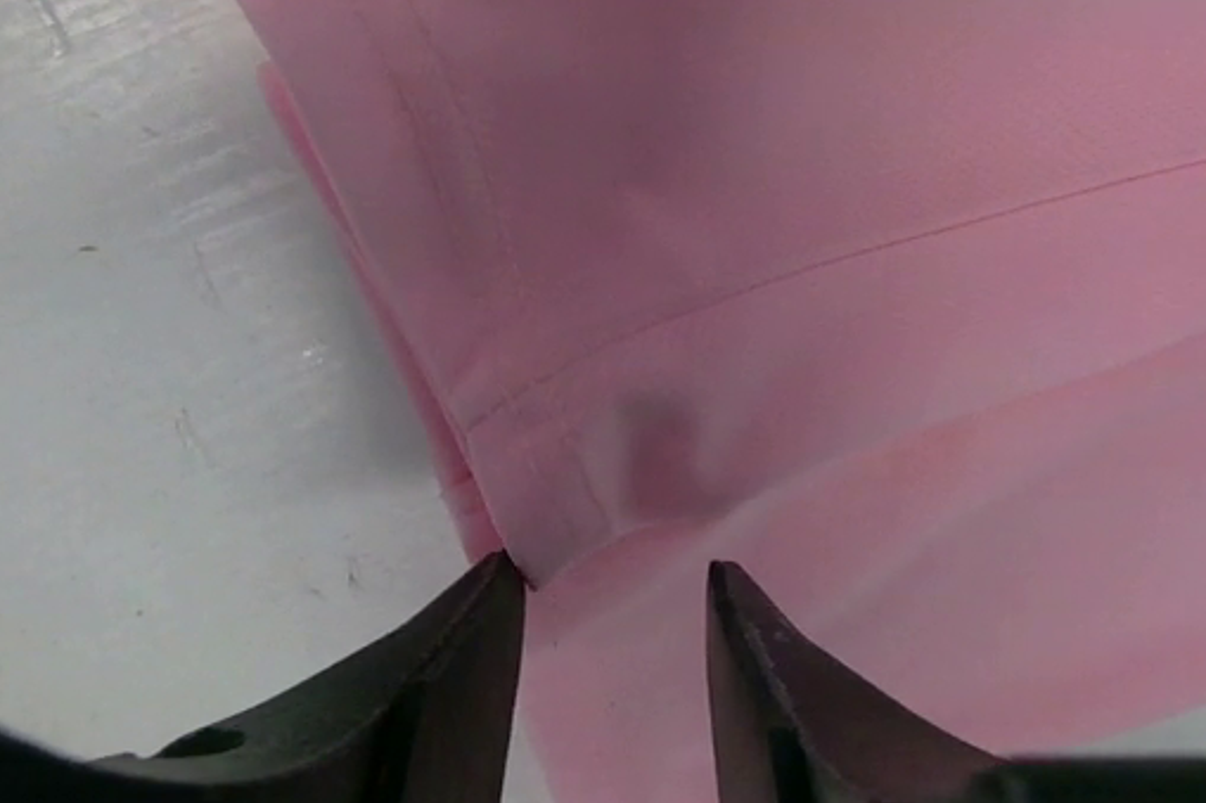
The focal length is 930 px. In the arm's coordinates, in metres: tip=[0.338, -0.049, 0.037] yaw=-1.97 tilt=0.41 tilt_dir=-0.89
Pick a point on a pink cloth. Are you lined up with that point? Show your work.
Pink cloth: pixel (894, 252)
Going straight down, the gripper lands at: (600, 529)
Error right in the image ≈ 0.051 m
Error up in the image ≈ 0.044 m
Image right, in the arm's axes = (cos(yaw), sin(yaw)) = (cos(-1.97), sin(-1.97)) = (-0.389, -0.921)
Image up, in the arm's axes = (-sin(yaw), cos(yaw)) = (0.921, -0.389)
Move = error right × image right + error up × image up = 0.051 × (-0.389, -0.921) + 0.044 × (0.921, -0.389) = (0.021, -0.064) m
New position = tip + move = (0.338, -0.049) + (0.021, -0.064) = (0.359, -0.113) m
Distance to move = √(0.021² + (-0.064)²) = 0.067 m
Lined up (within 0.02 m)? 0.067 ≥ 0.02, so no
